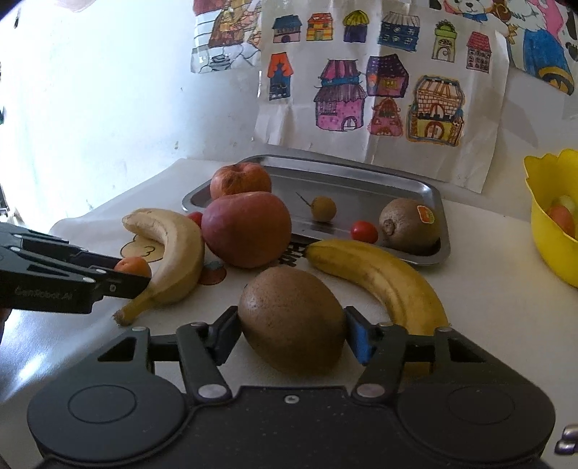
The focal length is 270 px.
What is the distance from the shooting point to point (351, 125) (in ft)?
1.18

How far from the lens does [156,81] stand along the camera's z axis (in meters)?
0.44

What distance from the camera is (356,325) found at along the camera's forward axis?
11.2 centimetres

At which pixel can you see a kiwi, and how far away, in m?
(291,319), 0.115 m

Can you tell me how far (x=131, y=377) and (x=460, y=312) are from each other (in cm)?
21.7

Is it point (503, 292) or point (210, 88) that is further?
point (210, 88)

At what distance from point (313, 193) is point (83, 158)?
0.84 m

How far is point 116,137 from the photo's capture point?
56.6cm

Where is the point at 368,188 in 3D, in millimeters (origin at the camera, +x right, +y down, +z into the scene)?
(109, -87, 369)

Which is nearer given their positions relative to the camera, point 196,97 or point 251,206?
point 251,206

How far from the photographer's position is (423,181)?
1.200 ft

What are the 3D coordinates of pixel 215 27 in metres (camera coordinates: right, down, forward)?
(-0.136, -0.392, 0.341)

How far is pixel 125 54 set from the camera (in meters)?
0.42

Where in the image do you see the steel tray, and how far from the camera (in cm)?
[405, 188], 36.9 cm

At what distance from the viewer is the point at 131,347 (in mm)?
75

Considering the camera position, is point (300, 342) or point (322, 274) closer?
point (300, 342)

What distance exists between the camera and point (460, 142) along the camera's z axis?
0.31 meters

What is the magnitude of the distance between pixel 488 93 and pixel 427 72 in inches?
3.80

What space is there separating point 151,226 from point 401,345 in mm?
241
